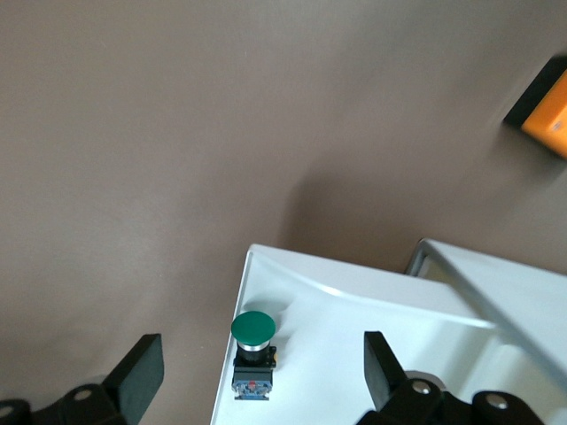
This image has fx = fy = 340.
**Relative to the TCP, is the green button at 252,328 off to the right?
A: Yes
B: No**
B: No

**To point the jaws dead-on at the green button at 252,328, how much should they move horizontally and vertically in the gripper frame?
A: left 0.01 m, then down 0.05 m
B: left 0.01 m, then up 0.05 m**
A: left 0.01 m, then down 0.05 m

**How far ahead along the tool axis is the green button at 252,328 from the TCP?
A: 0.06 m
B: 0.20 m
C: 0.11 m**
C: 0.11 m

